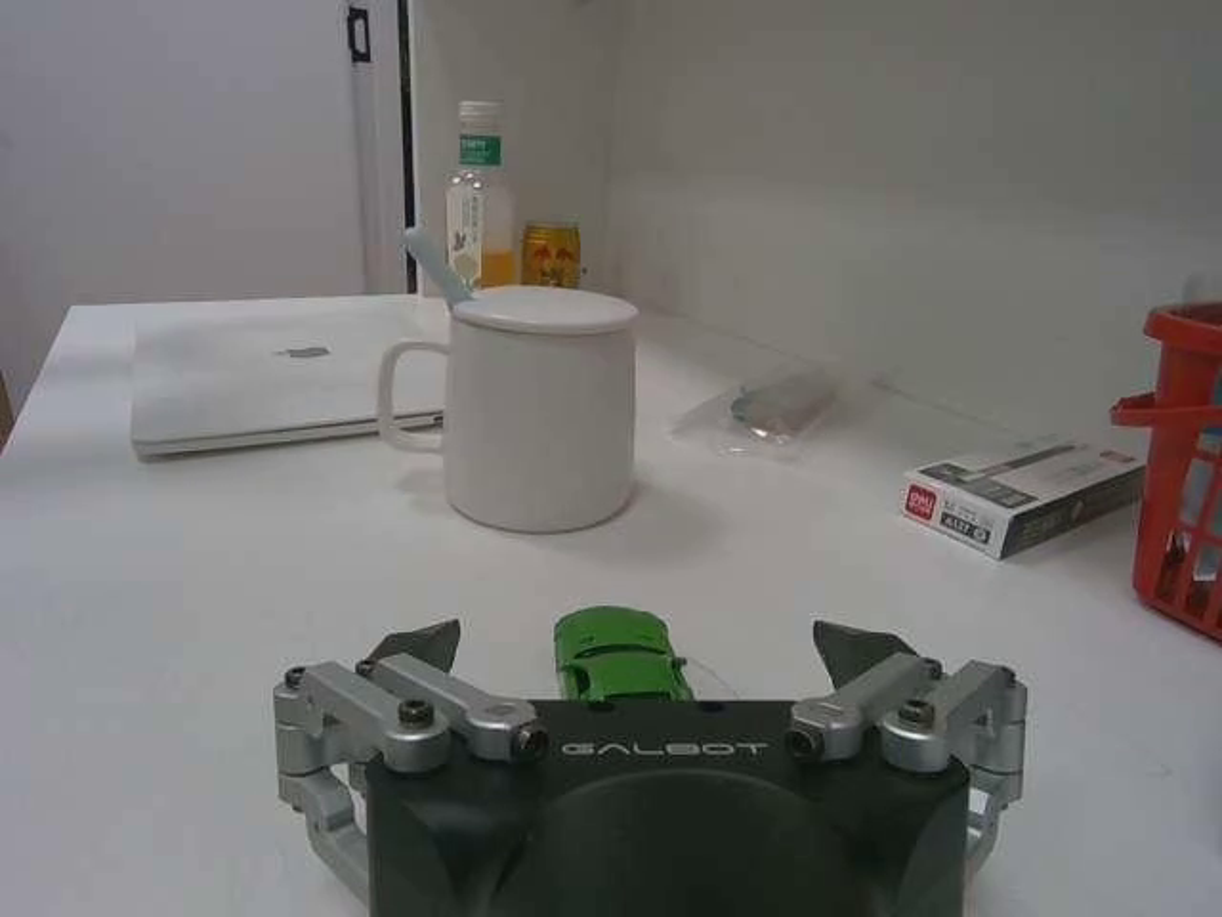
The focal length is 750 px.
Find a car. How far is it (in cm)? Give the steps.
Position in the image: (621, 656)
Edge pixels: (554, 655), (674, 652)
Span in pixels = sqrt((674 - 554)^2 + (655 - 652)^2) = 120 px
Actual span ≈ 3.6 cm
Distance from the camera = focal length * actual span / span in pixels = 750 * 3.6 / 120 = 22.5 cm
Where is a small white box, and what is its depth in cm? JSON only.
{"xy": [1022, 497], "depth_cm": 34.8}
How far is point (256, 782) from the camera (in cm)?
19.5
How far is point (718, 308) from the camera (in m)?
0.772
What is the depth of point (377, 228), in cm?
220.7
